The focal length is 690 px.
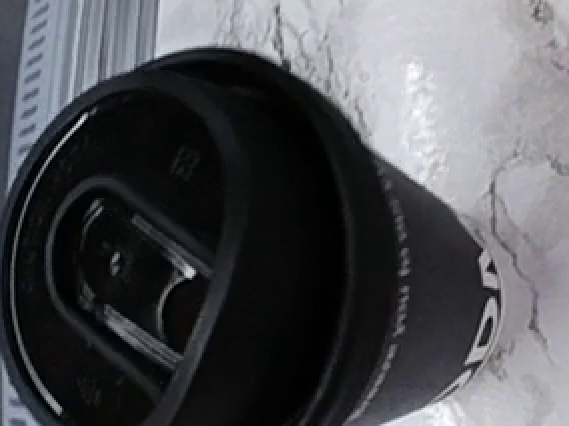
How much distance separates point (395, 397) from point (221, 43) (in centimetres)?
19.6

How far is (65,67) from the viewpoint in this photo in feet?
1.193

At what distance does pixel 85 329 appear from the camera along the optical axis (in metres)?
0.118

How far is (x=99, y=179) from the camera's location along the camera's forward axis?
121 mm

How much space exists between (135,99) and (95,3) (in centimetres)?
27.0

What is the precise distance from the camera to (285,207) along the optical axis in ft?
0.340

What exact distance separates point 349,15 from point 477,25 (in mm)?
53

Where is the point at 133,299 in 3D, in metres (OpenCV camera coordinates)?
(-0.026, 0.015, 0.116)

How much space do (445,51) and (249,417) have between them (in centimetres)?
16.0

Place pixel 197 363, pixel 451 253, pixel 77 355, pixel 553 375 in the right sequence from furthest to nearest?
pixel 553 375 → pixel 451 253 → pixel 77 355 → pixel 197 363

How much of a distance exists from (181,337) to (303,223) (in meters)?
0.027

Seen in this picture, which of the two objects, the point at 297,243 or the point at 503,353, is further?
the point at 503,353

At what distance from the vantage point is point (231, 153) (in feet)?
0.340

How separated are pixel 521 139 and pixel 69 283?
142 millimetres

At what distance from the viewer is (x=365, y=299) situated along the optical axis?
0.341ft

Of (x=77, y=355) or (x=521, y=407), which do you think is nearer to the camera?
(x=77, y=355)

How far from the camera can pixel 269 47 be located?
0.892 ft

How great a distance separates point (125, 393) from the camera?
11.1cm

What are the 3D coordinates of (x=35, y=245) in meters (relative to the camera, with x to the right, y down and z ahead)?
(-0.048, 0.006, 0.128)

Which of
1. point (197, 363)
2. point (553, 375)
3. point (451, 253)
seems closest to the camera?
point (197, 363)

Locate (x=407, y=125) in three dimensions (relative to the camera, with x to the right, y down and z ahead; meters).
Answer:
(0.041, -0.030, 0.228)

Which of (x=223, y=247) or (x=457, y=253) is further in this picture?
(x=457, y=253)

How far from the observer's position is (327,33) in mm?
256
